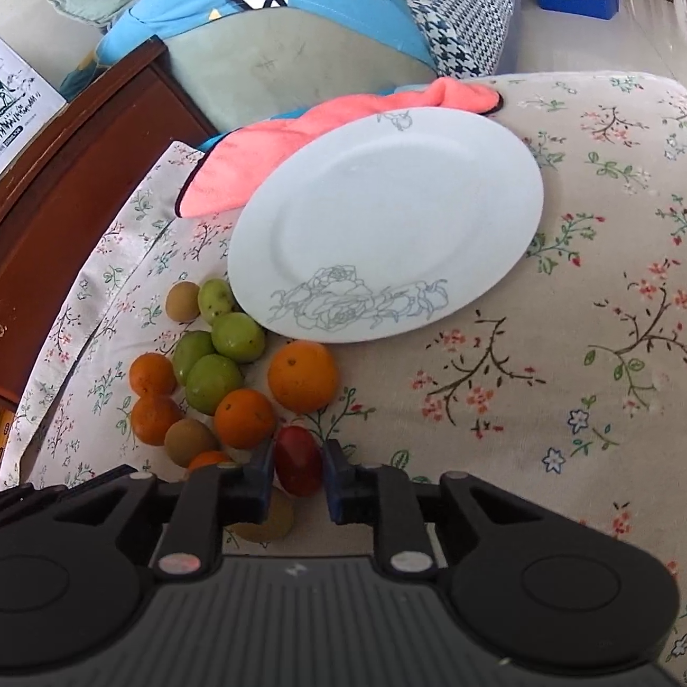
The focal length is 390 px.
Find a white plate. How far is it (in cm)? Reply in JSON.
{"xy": [389, 223], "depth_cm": 21.9}
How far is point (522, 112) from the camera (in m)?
0.217
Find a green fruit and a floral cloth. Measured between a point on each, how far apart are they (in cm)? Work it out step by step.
Green fruit: at (213, 375), depth ≈ 20.3 cm
Floral cloth: at (574, 387), depth ≈ 13.0 cm
Gap in the image plane ≈ 15.6 cm
Depth gap = 20.3 − 13.0 = 7.3 cm
Straight-line distance = √(gap in the image plane² + depth gap²) = √(15.6² + 7.3²) = 17.2 cm
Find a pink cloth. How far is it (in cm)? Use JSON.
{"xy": [245, 156], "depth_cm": 31.9}
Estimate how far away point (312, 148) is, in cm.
28.2
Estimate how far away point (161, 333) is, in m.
0.290
